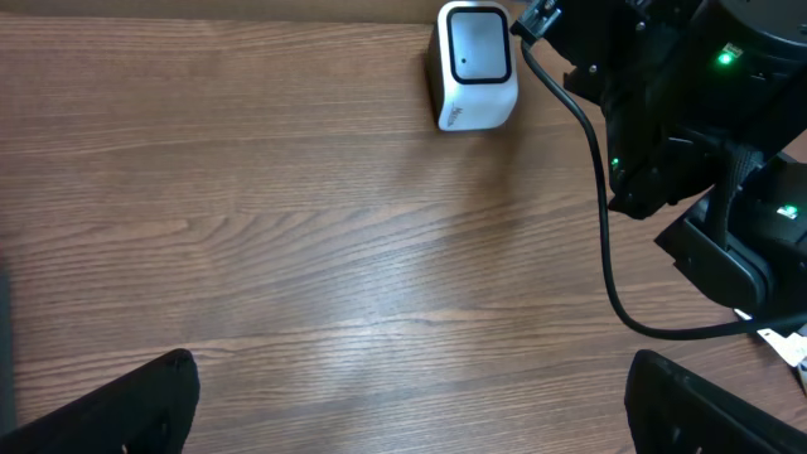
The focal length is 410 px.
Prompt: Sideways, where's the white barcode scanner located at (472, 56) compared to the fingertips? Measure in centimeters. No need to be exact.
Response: 7 cm to the right.

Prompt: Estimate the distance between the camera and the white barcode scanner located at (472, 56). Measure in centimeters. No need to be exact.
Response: 45 cm.

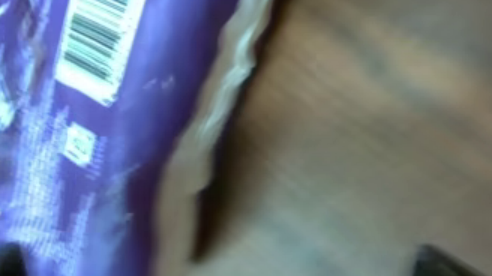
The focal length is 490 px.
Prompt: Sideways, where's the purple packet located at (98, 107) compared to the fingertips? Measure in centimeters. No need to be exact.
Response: 3 cm to the left.

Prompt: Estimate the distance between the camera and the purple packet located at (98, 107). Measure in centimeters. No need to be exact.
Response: 12 cm.

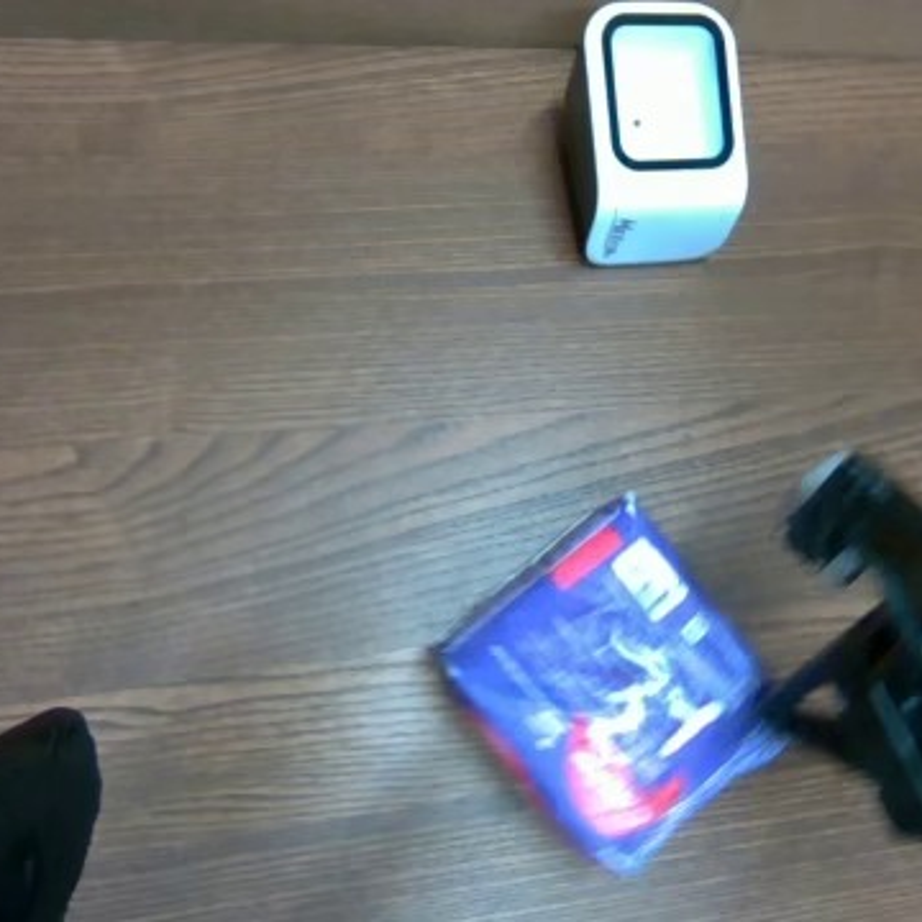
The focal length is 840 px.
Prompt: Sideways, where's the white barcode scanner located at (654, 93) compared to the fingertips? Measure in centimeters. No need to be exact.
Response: 7 cm to the right.

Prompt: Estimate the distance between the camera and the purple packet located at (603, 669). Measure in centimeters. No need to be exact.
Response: 36 cm.

